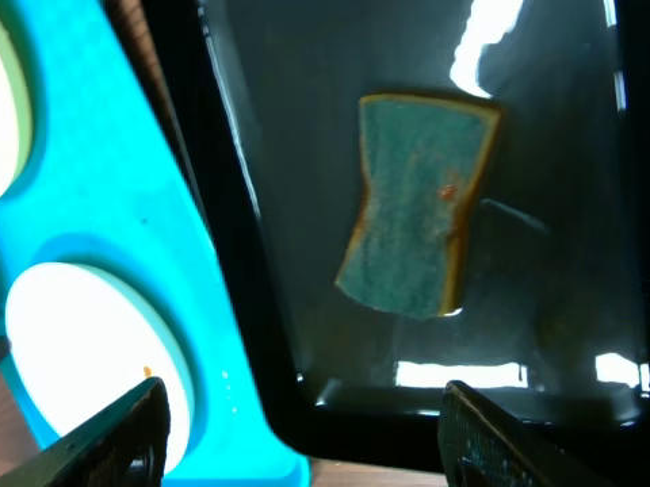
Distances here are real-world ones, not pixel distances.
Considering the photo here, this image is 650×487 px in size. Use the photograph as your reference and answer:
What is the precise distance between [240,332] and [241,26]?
0.16 metres

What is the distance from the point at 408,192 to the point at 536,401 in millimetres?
124

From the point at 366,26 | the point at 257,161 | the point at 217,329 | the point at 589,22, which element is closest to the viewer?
the point at 589,22

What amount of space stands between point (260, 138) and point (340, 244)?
7.0cm

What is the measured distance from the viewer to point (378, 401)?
25.4 cm

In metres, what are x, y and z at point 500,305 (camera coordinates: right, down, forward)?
(0.082, 0.029, 0.211)

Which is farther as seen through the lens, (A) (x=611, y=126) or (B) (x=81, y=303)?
(B) (x=81, y=303)

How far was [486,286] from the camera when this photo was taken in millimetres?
211

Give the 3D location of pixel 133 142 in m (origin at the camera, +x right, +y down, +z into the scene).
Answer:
(-0.120, -0.063, 0.269)

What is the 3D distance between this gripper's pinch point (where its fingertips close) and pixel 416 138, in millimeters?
122

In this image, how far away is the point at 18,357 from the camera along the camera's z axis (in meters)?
0.38

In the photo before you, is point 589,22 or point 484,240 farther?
point 484,240

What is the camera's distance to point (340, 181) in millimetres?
222

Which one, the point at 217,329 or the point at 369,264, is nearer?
the point at 369,264

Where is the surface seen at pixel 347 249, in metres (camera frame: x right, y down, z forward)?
(0.010, 0.003, 0.211)

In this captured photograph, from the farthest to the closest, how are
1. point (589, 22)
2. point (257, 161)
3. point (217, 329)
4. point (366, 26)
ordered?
point (217, 329) > point (257, 161) > point (366, 26) > point (589, 22)

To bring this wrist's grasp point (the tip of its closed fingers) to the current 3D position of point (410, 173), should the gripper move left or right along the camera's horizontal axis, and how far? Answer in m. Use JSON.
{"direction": "right", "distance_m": 0.041}

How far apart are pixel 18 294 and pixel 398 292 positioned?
321mm

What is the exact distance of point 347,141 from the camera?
21.4 centimetres

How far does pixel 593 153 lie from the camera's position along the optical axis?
178 millimetres

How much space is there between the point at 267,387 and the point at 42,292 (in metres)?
0.21

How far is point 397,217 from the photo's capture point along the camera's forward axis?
0.633ft

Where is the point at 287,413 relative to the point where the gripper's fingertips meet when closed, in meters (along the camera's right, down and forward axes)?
(-0.017, 0.065, 0.160)

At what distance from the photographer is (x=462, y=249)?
7.99 inches

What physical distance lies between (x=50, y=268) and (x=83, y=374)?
0.307 feet

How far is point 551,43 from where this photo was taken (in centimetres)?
17.3

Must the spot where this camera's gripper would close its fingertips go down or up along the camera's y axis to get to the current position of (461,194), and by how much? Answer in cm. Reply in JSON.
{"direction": "up", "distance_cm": 5.5}
